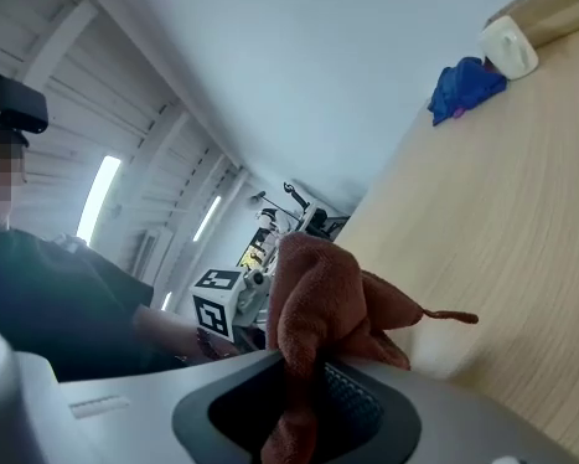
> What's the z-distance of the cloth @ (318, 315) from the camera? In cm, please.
8.0 centimetres.
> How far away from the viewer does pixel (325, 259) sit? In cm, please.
8.9 centimetres.
